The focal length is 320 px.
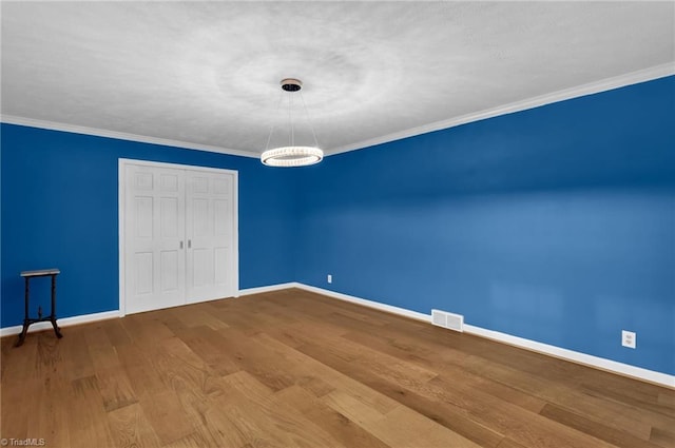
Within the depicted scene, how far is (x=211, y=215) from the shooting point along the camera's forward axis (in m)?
5.44

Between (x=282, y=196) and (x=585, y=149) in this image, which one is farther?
(x=282, y=196)

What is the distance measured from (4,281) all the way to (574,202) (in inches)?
248

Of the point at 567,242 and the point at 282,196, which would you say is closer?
the point at 567,242

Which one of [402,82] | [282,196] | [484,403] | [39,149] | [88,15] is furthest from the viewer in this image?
[282,196]

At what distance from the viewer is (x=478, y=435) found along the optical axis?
6.60 feet

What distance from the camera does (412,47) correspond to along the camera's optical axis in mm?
2299

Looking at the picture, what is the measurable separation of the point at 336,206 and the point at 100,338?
3720 mm

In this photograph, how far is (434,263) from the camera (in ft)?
13.9

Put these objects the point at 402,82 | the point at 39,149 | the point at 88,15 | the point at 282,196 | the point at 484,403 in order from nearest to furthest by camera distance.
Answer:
the point at 88,15 < the point at 484,403 < the point at 402,82 < the point at 39,149 < the point at 282,196

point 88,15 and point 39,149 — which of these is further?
point 39,149

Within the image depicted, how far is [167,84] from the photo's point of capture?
289cm

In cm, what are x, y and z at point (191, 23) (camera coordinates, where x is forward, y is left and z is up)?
(198, 91, 124)

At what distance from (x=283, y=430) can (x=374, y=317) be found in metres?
2.57

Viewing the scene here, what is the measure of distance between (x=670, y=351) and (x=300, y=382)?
304 cm

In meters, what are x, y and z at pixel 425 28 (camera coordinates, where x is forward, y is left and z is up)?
(2.08, -0.57, 1.27)

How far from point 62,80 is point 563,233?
483 cm

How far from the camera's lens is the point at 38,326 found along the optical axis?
155 inches

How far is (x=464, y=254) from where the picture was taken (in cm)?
392

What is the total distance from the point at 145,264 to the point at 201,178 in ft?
5.19

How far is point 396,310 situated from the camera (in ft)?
15.3

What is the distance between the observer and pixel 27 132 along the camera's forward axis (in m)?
3.89

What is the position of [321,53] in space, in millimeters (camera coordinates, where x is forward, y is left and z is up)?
(2342, 120, 1252)
